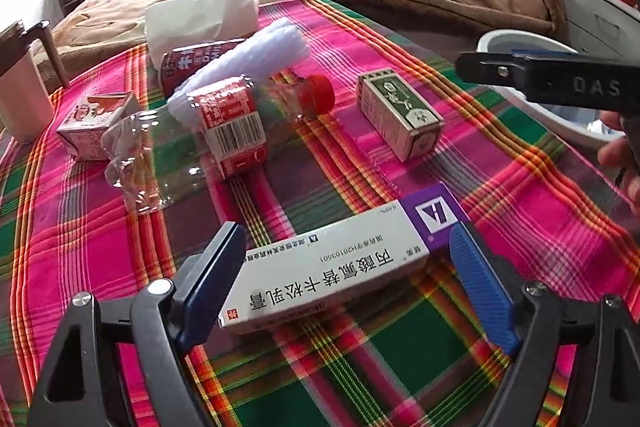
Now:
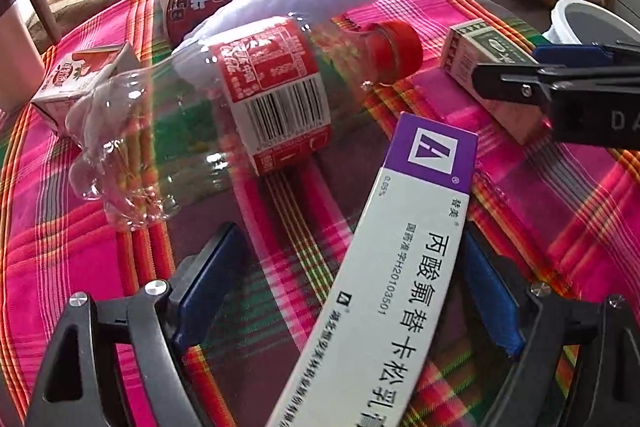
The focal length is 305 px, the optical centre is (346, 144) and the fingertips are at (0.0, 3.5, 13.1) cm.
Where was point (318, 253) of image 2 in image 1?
[264, 231]
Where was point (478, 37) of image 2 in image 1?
[377, 81]
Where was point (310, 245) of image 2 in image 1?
[260, 228]
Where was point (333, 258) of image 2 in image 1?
[275, 237]
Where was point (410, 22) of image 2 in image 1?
[339, 72]
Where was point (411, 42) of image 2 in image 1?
[325, 89]
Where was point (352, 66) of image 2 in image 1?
[281, 107]
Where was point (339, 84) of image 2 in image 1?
[271, 118]
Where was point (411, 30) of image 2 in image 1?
[326, 81]
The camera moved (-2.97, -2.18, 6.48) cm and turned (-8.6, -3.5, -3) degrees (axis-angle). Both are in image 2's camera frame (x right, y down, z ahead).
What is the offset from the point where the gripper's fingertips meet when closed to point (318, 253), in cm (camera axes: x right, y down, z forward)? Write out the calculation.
Same point in image 1: (264, 231)
Lens distortion: small
Corrected for the turn = (264, 231) rotated by (8.6, 3.5, 3) degrees = (283, 179)
Shift in y = 179 - 253 = -74 px
Pixels from centre = 179 - 144 = 35 px
Depth = (focal length * move down - pixels from centre * move ahead) / shift = (305 * (-2.18) - 35 * 6.48) / (-74) = (-664.9 - 226.8) / (-74) = -891.7 / (-74) = 12.1 cm
Right of the camera ≈ -1.2 cm
Down from the camera ≈ 4.6 cm
Offset = (right, down, depth) - fingertips = (-1.2, 4.6, 12.1) - (0.0, 3.5, 13.1) = (-1.2, 1.1, -1.0) cm
Would closing now pinch that exact spot? yes
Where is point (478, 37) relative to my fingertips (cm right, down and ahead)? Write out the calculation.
Same point in image 1: (377, 81)
Lens distortion: too large to triangulate
Depth ≈ 14.4 cm
Right of the camera ≈ 7.0 cm
Down from the camera ≈ -5.6 cm
Offset = (right, down, depth) - fingertips = (7.0, -5.6, 14.4) - (0.0, 3.5, 13.1) = (7.0, -9.1, 1.3) cm
Would closing now pinch that exact spot? no
